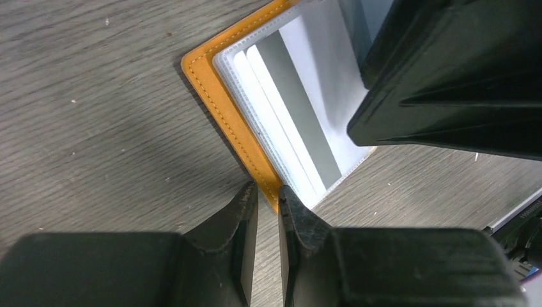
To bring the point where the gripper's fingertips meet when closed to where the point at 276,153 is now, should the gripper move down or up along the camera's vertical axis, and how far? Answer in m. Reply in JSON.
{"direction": "up", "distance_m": 0.019}

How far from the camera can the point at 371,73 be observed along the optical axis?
139mm

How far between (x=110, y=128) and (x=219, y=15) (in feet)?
0.22

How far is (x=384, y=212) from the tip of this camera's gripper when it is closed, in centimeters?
10.6

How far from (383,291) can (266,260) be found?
0.501 feet

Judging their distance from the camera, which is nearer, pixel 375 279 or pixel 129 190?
pixel 375 279

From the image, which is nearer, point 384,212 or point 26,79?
point 26,79

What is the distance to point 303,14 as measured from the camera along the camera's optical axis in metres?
0.12

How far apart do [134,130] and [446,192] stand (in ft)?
0.79

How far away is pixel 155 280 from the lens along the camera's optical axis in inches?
1.20

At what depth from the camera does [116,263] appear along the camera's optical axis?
31 millimetres

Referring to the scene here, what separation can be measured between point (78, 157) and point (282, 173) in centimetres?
8.9

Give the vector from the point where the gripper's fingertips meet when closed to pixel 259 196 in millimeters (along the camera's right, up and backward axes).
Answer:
(-4, -5, -5)

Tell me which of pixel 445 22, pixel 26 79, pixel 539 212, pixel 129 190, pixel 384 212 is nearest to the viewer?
pixel 445 22

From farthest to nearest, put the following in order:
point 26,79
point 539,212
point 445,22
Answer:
point 539,212, point 26,79, point 445,22

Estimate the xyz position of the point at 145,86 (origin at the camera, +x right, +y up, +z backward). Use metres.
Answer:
(-0.052, 0.029, -0.114)

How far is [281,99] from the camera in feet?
0.41

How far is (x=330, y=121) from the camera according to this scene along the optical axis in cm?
14.0

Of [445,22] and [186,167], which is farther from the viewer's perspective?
[186,167]

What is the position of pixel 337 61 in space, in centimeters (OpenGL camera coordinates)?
(3.2, 4.6, -13.3)

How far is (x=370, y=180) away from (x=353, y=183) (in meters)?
0.01

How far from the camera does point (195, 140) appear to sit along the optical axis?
0.13 metres

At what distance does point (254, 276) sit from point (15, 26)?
0.535 feet

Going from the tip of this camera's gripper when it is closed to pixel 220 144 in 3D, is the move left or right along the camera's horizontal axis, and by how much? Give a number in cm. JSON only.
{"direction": "left", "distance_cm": 2.2}

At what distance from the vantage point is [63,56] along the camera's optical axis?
0.329 feet

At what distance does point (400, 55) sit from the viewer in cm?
8.6

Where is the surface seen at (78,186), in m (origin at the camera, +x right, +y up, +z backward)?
(-0.082, -0.013, -0.116)
